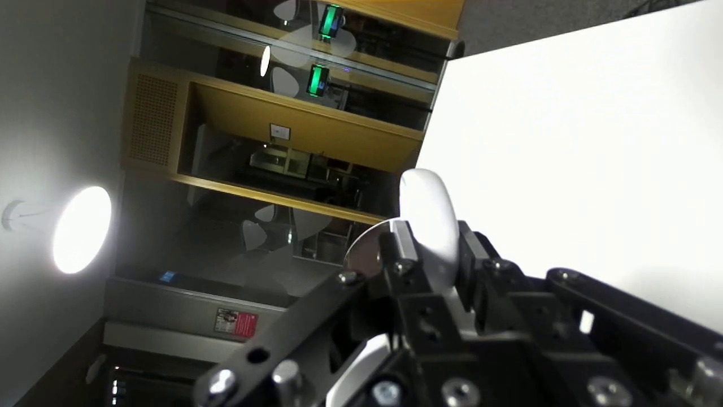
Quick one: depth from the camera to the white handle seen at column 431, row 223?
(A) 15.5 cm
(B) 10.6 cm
A
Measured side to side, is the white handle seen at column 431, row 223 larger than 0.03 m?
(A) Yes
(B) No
B
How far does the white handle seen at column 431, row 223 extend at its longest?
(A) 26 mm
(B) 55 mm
B
